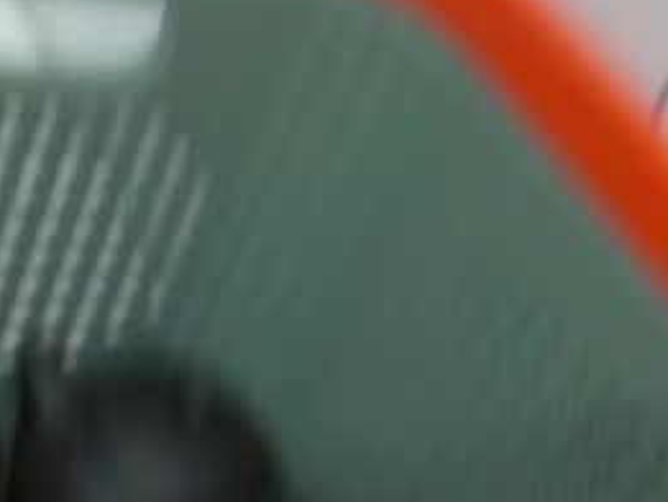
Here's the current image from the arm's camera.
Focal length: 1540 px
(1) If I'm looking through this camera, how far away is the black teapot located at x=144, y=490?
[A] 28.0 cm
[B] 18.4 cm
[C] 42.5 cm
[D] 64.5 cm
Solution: [C] 42.5 cm
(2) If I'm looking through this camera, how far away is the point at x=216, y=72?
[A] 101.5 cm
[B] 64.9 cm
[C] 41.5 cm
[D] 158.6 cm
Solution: [C] 41.5 cm
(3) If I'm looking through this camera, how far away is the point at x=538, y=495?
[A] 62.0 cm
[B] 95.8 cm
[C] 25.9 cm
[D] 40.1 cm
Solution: [D] 40.1 cm
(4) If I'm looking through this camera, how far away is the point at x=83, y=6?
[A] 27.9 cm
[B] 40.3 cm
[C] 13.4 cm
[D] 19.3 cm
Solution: [B] 40.3 cm
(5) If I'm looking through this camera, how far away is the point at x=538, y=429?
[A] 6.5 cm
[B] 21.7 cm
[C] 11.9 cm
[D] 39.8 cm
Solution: [D] 39.8 cm
